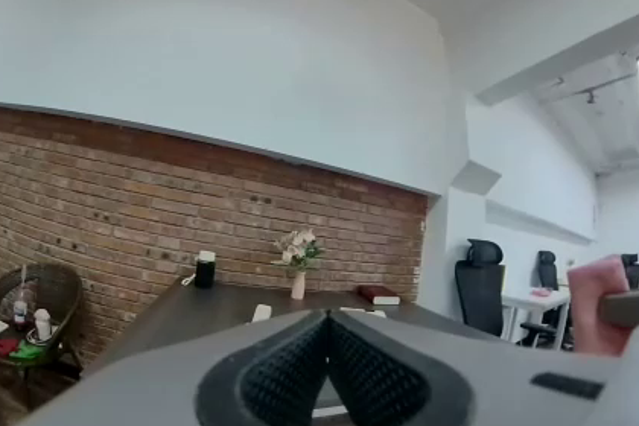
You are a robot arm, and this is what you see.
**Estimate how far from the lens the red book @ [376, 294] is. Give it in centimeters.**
110.2 centimetres

